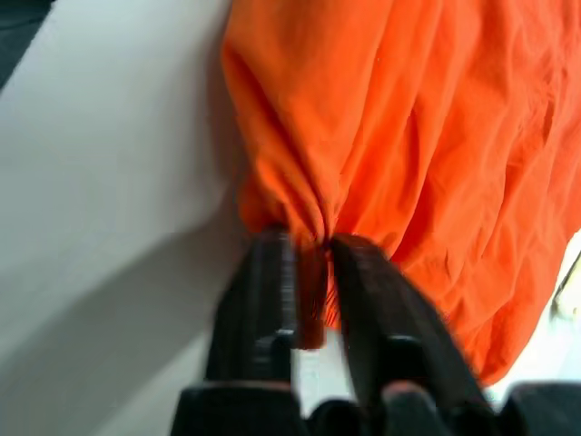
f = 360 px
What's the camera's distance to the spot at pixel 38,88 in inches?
3.1 inches
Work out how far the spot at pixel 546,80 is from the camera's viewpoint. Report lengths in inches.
7.1 inches
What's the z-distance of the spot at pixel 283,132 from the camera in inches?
3.4 inches
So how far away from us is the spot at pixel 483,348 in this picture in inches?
8.5 inches
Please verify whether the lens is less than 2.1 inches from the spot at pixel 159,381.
no
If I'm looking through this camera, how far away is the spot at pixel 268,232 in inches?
3.4 inches
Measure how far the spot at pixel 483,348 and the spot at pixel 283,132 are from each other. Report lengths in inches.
8.0 inches
